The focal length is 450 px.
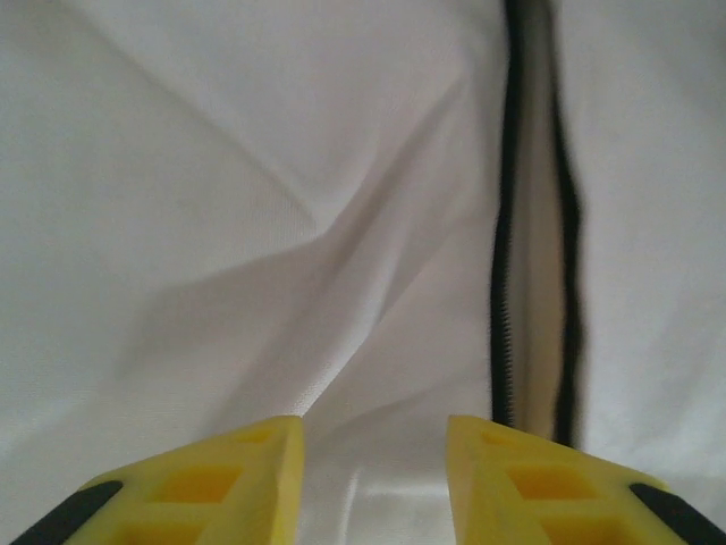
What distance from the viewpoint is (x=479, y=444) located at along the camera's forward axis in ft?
0.25

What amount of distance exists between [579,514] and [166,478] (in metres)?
0.06

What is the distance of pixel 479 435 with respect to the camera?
0.263ft

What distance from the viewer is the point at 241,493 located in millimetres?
62

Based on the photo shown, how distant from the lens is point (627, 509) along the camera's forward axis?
58mm

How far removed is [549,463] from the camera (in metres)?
0.07

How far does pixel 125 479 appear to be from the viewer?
66mm

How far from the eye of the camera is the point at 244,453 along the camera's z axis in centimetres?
7.3

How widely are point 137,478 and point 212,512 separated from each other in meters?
0.02

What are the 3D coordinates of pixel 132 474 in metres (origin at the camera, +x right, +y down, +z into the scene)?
(-0.036, 0.030, 0.067)

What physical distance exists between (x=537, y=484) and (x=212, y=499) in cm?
5.3

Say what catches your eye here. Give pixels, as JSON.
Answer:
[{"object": "zip slit", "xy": [533, 284]}]

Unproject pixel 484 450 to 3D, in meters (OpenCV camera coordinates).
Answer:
(0.020, 0.030, 0.074)

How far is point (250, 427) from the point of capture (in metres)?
0.08
